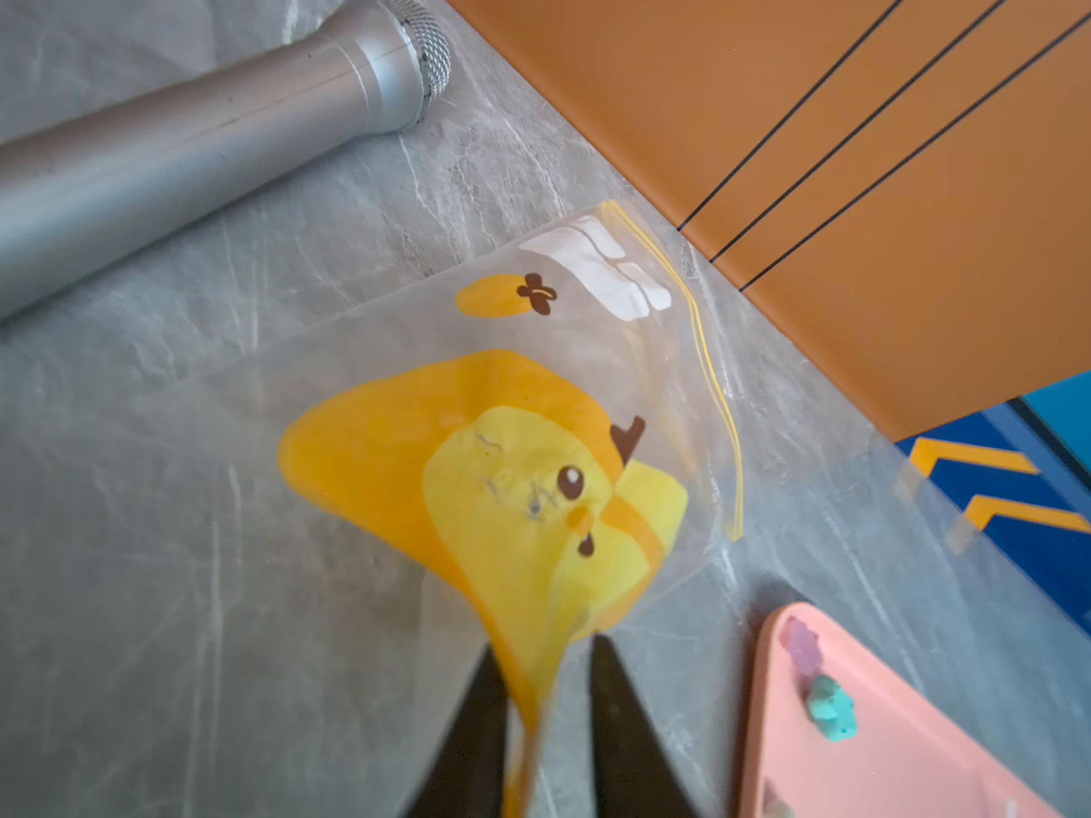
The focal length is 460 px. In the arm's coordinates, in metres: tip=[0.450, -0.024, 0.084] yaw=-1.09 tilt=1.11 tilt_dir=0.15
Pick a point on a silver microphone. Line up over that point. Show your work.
Silver microphone: at (160, 143)
Spot straight below the gripper: (552, 660)
Gap right in the image: about -0.112 m
Gap up in the image: about 0.126 m
Image right, in the arm's axes = (cos(yaw), sin(yaw)) = (cos(-1.09), sin(-1.09)) = (0.462, -0.887)
Image up, in the arm's axes = (-sin(yaw), cos(yaw)) = (0.887, 0.462)
Move = gap right * image right + gap up * image up = -0.112 * (0.462, -0.887) + 0.126 * (0.887, 0.462) = (0.060, 0.158) m
New position = tip + move = (0.450, -0.024) + (0.060, 0.158) = (0.510, 0.134) m
Length of the move = sqrt(0.060^2 + 0.158^2) = 0.169 m
Lined up before moving (within 0.02 m)? 0.169 >= 0.02, so no
